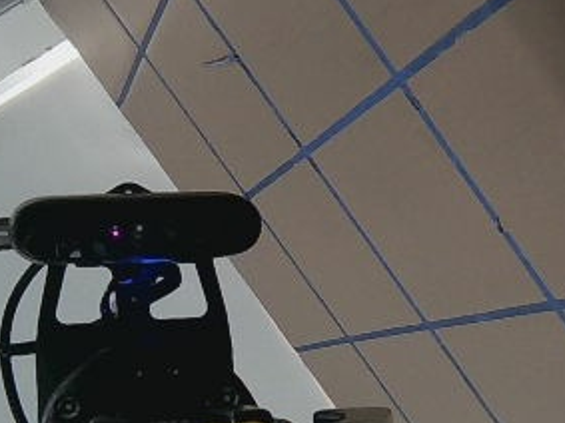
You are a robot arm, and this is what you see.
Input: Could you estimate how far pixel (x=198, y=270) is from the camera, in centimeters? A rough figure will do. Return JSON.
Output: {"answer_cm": 33}
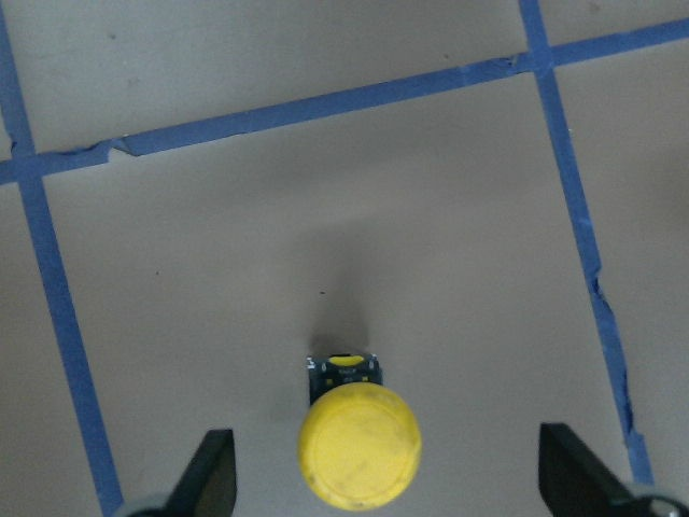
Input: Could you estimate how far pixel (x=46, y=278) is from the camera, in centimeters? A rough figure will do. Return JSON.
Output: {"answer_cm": 22}
